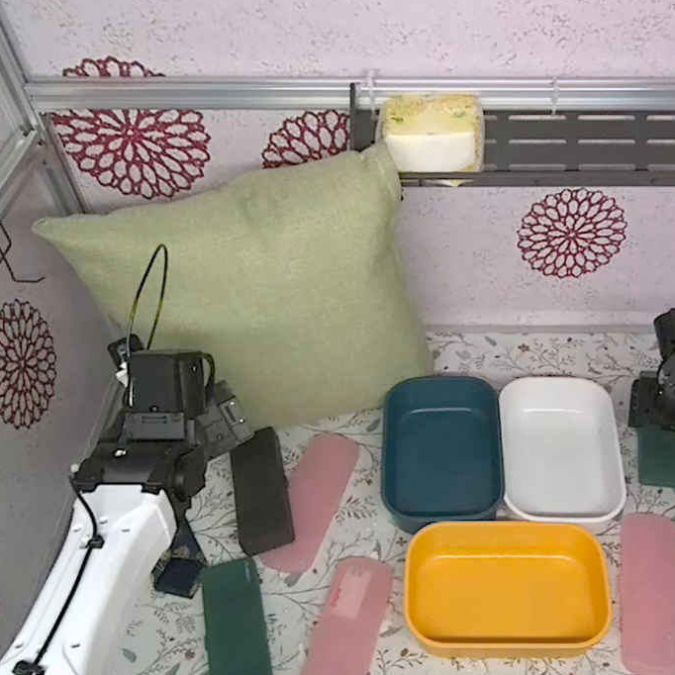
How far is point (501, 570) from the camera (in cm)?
96.9
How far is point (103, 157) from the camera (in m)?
1.031
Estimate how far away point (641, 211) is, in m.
1.120
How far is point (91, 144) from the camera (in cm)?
101.4
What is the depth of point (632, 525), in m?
1.002
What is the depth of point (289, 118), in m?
0.996
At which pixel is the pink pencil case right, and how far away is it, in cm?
(652, 631), 90.8 cm
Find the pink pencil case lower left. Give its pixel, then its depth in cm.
(334, 671), 87.6 cm
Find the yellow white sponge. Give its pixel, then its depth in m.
(433, 132), 0.917 m
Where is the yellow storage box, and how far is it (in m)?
(474, 589), 0.947 m
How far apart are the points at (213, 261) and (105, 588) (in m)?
0.480
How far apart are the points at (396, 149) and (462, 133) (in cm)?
8.6
